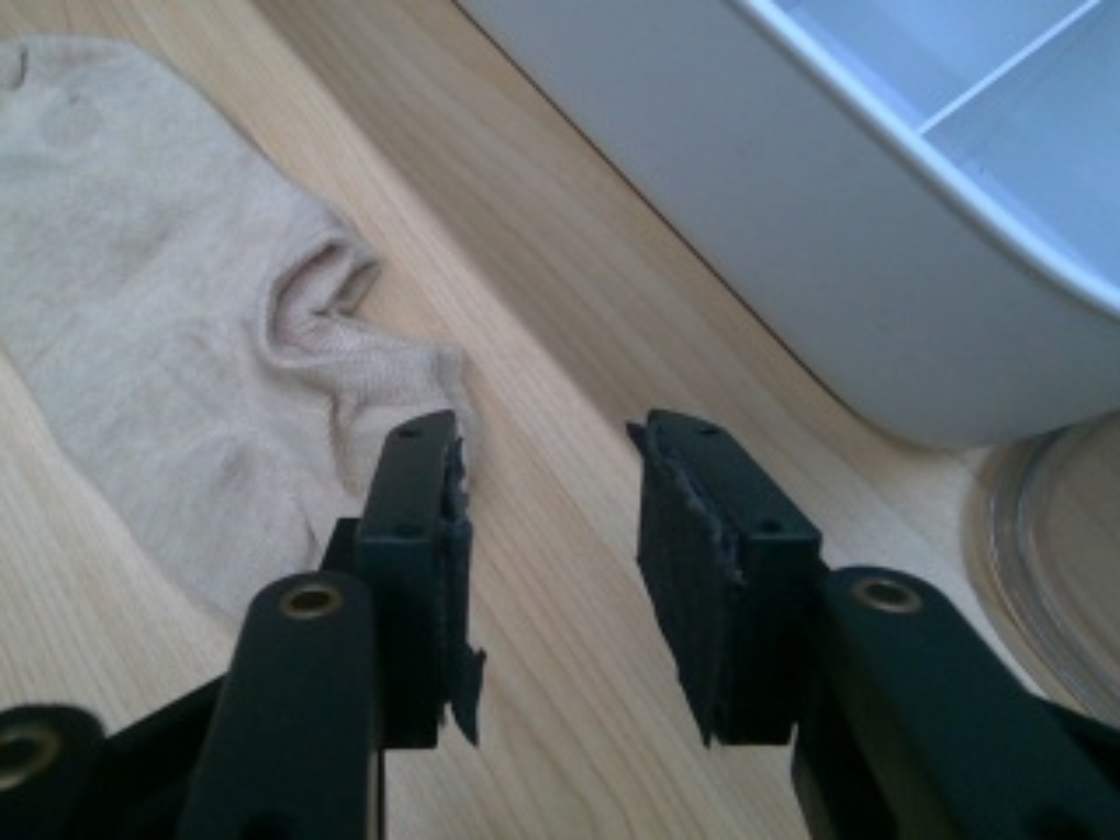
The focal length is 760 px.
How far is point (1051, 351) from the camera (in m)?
0.113
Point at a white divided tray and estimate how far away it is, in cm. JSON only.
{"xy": [932, 166], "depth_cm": 10.4}
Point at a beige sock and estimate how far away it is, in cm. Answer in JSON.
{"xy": [162, 278], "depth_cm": 19.6}
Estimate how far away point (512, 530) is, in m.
0.173
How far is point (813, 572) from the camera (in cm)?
6.9
